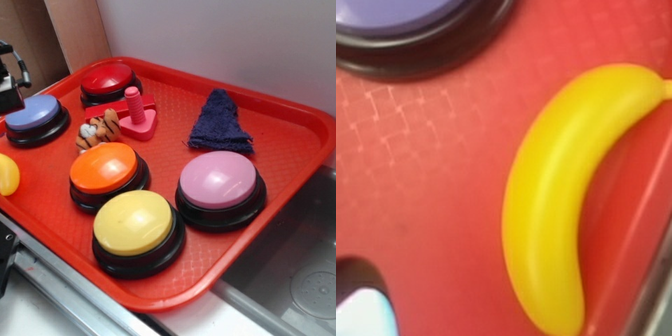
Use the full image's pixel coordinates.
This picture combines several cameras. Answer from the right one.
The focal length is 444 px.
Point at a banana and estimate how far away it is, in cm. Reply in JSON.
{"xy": [562, 201], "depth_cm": 13.1}
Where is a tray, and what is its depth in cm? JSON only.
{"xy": [427, 161], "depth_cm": 14.9}
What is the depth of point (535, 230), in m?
0.129
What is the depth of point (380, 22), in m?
0.123
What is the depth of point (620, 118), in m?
0.137
